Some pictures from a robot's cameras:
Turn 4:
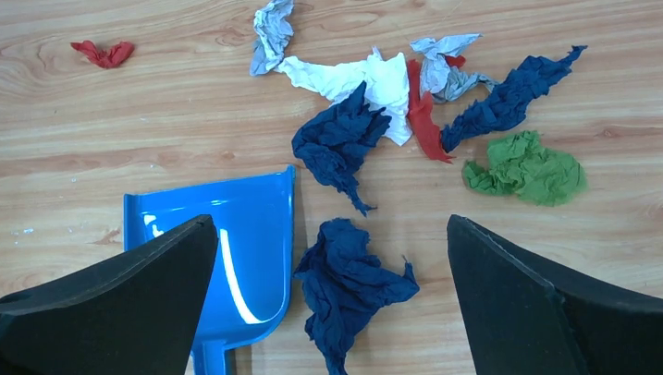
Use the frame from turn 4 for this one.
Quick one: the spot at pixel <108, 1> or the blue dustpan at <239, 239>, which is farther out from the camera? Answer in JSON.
{"value": "spot at pixel <108, 1>"}

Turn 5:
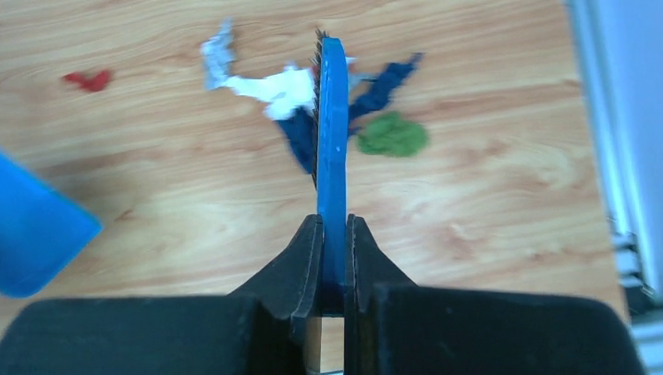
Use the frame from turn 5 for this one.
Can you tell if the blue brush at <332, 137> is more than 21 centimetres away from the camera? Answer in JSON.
{"value": false}

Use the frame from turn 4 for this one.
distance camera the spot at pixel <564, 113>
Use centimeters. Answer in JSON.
{"value_cm": 26}

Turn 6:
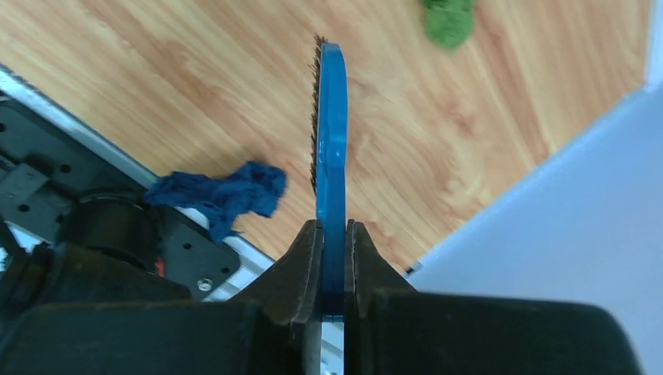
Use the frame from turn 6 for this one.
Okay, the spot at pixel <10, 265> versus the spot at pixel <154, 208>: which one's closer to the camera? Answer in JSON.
{"value": "spot at pixel <10, 265>"}

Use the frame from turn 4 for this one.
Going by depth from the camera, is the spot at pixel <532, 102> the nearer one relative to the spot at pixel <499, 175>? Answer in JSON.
{"value": false}

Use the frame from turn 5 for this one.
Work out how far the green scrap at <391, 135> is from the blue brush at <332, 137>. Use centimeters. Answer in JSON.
{"value_cm": 27}

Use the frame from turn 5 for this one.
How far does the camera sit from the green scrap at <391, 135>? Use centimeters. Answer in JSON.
{"value_cm": 40}

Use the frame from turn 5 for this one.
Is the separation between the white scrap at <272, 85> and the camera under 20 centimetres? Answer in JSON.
{"value": false}

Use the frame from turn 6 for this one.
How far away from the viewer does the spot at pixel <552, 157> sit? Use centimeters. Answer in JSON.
{"value_cm": 39}

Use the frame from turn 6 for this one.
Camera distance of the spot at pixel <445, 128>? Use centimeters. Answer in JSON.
{"value_cm": 33}

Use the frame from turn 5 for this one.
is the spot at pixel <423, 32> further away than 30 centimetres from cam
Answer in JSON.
{"value": true}

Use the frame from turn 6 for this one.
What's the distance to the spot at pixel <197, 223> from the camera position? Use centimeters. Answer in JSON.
{"value_cm": 31}

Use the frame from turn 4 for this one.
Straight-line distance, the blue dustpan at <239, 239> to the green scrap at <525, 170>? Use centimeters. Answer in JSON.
{"value_cm": 19}

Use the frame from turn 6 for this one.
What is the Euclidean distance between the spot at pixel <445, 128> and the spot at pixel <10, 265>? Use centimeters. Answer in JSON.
{"value_cm": 30}

